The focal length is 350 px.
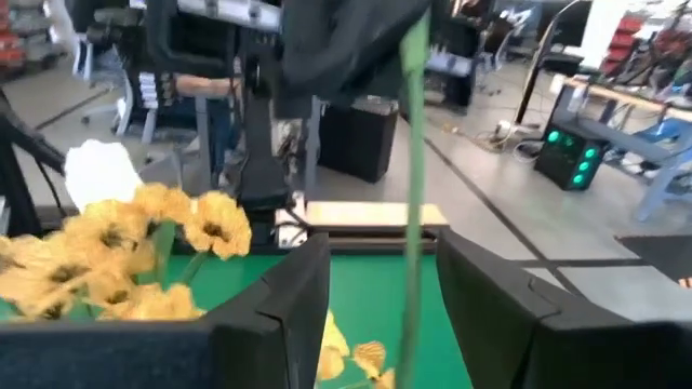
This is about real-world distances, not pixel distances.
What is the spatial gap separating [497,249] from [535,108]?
261.8cm

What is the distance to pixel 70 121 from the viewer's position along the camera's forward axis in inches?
112.32

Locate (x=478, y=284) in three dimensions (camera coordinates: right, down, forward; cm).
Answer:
(3.0, 2.1, 7.8)

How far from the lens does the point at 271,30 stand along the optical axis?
0.171 meters

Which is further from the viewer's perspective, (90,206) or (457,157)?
(457,157)

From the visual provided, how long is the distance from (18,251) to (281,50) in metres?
0.137

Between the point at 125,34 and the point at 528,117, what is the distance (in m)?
3.898

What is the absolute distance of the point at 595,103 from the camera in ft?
10.029

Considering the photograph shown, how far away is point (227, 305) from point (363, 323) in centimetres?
48.2

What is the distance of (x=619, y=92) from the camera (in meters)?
2.740

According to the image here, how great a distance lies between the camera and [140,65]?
5.736 ft

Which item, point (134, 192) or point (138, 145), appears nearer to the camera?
point (134, 192)

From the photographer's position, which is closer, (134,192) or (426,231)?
(134,192)

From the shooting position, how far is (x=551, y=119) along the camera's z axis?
123.08 inches

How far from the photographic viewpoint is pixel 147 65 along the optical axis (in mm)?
1751

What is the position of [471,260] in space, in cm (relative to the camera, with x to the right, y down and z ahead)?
(3.0, 1.6, 8.2)

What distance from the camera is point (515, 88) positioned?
4829 mm

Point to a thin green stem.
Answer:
[413,195]
